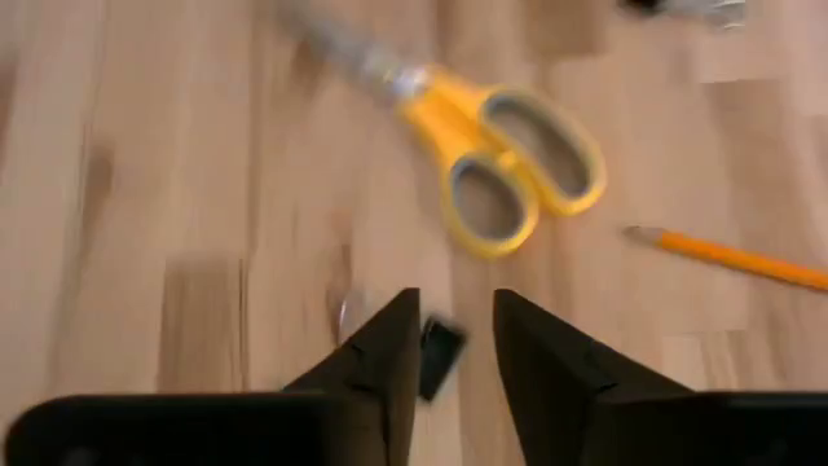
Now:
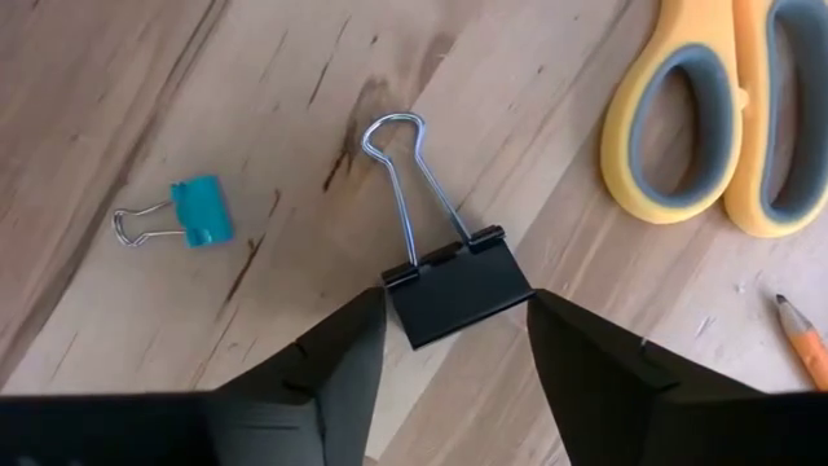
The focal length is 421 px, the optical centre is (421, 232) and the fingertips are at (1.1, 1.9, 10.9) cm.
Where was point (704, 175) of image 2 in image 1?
[518, 207]
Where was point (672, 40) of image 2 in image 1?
[446, 165]
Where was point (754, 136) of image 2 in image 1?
[530, 170]
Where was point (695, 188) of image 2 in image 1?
[520, 216]
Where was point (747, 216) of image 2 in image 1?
[563, 207]
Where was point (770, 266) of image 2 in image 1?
[609, 217]
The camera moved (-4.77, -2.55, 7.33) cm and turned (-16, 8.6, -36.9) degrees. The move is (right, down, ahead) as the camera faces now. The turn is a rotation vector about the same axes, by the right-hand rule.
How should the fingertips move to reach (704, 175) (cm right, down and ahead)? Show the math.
Match in image 1: (518, 207)
Lens distortion: small
Corrected for the turn = (518, 207) rotated by (16, -8.6, 36.9) degrees = (492, 140)
Parallax in x = 492 − 704 = -212 px
Pixels from centre = 492 − 421 = 71 px
Depth = (focal length × move right − pixels from centre × move ahead) ÷ parallax = (421 × (-4.77) − 71 × 7.33) ÷ (-212) = (-2008.17 − 520.43) ÷ (-212) = -2528.6 ÷ (-212) = 11.9 cm
Right of the camera = (x − centre x) × depth ÷ focal length = (704 − 421) × 11.9 ÷ 421 = 8.0 cm
Down from the camera = (y − centre y) × depth ÷ focal length = (175 − 232) × 11.9 ÷ 421 = -1.6 cm
Offset = (right, down, depth) − fingertips = (8.0, -1.6, 11.9) − (1.1, 1.9, 10.9) = (6.9, -3.5, 1.0) cm
If I closed now, would that point be between the fingertips? no
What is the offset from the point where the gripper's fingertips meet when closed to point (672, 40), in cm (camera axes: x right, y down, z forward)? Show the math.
Match in image 1: (446, 165)
Lens distortion: small
Corrected for the turn = (446, 165) rotated by (16, -8.6, 36.9) degrees = (463, 56)
Parallax in x = 463 − 672 = -209 px
Pixels from centre = 463 − 421 = 42 px
Depth = (focal length × move right − pixels from centre × move ahead) ÷ parallax = (421 × (-4.77) − 42 × 7.33) ÷ (-209) = (-2008.17 − 307.86) ÷ (-209) = -2316.03 ÷ (-209) = 11.1 cm
Right of the camera = (x − centre x) × depth ÷ focal length = (672 − 421) × 11.1 ÷ 421 = 6.6 cm
Down from the camera = (y − centre y) × depth ÷ focal length = (40 − 232) × 11.1 ÷ 421 = -5.1 cm
Offset = (right, down, depth) − fingertips = (6.6, -5.1, 11.1) − (1.1, 1.9, 10.9) = (5.5, -7.0, 0.2) cm
If I closed now, would that point be between the fingertips? no
